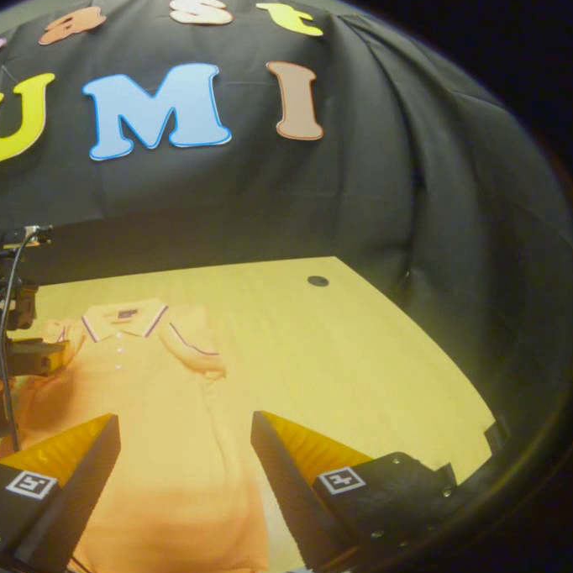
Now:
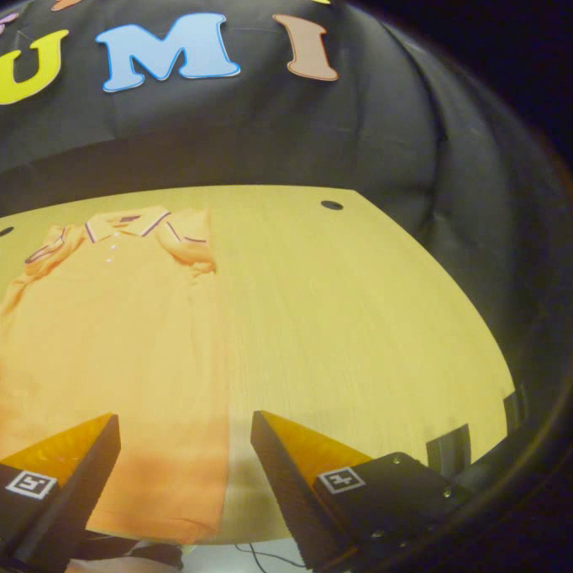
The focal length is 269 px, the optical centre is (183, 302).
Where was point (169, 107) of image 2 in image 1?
[158, 182]
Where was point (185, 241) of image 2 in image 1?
[194, 351]
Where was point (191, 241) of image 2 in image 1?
[202, 353]
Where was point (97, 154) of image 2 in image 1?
[84, 233]
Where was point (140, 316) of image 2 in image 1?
[166, 430]
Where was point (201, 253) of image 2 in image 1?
[211, 363]
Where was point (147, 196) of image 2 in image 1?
[139, 281]
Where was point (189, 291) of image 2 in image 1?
[206, 401]
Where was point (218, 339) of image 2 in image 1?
[242, 447]
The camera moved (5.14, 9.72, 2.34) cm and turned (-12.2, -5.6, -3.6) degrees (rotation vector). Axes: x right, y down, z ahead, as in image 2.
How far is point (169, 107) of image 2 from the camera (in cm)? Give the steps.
Same point in image 1: (158, 182)
Lens distortion: too large to triangulate
Estimated depth: about 50.4 cm
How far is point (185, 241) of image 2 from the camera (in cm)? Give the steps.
Same point in image 1: (194, 351)
Lens distortion: too large to triangulate
Estimated depth: about 36.4 cm
